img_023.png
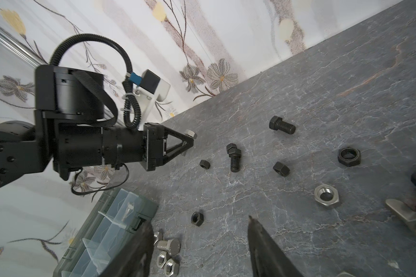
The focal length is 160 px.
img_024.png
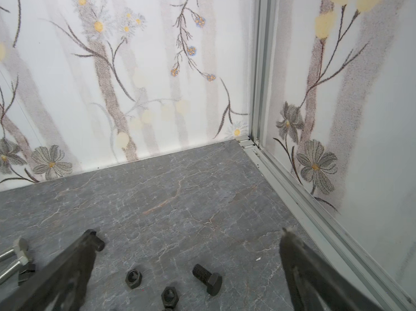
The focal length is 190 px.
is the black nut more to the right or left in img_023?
Right
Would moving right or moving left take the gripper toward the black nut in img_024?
Left
